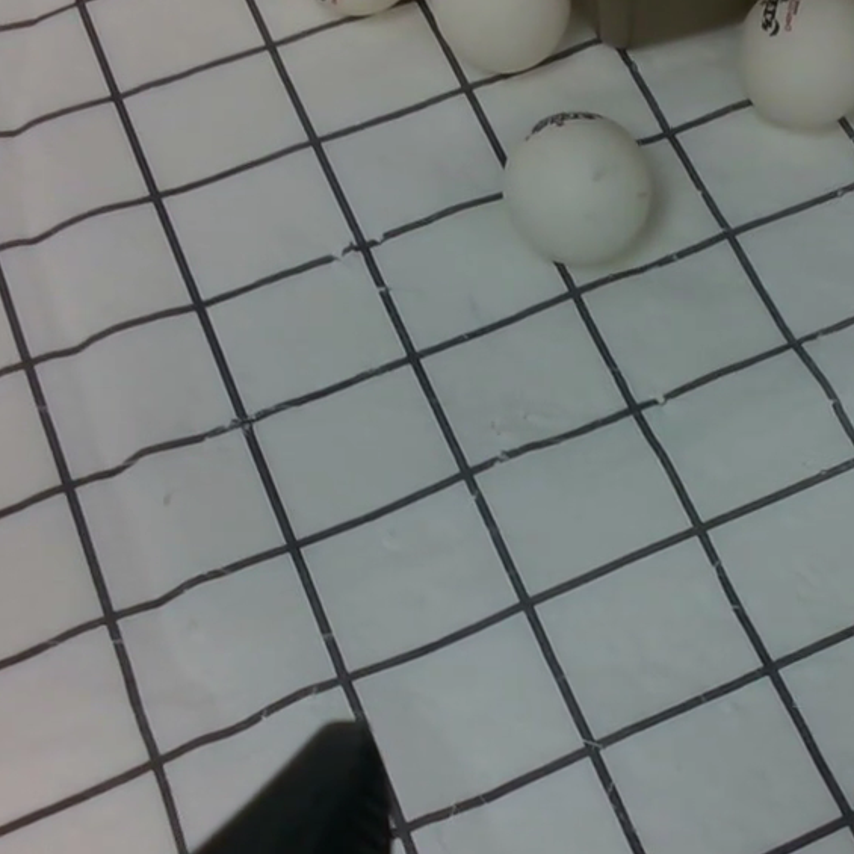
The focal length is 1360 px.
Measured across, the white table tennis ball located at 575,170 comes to 3.9 centimetres.
